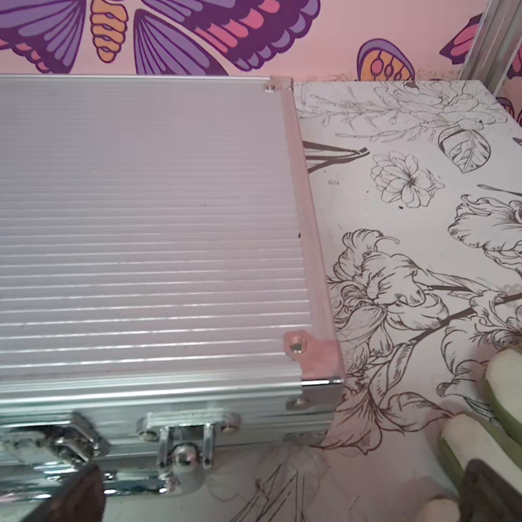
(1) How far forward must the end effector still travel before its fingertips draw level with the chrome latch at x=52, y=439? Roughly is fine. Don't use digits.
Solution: two centimetres
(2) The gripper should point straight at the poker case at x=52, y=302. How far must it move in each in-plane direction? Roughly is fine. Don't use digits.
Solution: left nine centimetres, up two centimetres
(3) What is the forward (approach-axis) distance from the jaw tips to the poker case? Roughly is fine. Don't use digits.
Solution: five centimetres
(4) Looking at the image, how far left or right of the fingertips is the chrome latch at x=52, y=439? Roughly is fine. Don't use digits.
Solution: left eight centimetres
